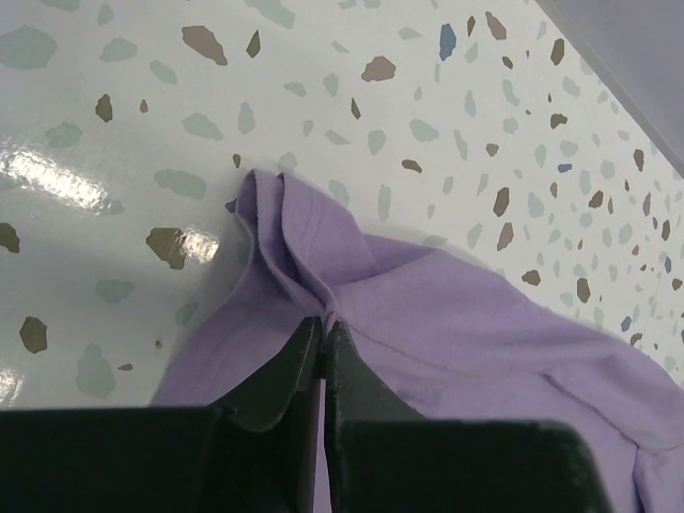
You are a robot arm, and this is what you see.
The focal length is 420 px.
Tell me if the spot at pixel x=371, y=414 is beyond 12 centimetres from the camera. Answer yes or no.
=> No.
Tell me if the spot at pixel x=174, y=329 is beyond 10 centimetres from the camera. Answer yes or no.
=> Yes.
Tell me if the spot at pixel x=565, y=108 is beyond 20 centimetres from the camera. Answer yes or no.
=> Yes.
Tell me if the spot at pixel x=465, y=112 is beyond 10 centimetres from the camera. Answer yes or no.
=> Yes.
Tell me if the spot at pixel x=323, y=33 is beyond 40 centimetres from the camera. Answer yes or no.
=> No.
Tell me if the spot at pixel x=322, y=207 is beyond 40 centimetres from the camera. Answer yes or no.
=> No.
